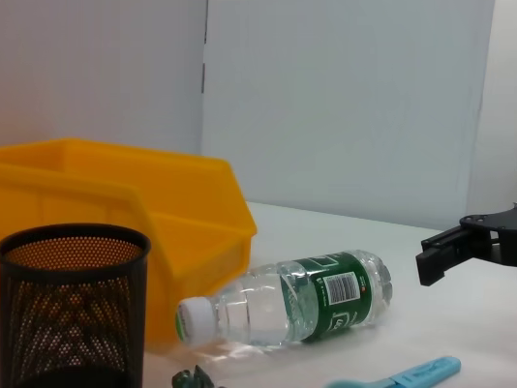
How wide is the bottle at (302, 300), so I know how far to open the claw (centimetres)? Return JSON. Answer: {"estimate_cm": 5.8}
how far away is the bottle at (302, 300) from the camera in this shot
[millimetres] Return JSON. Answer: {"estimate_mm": 437}
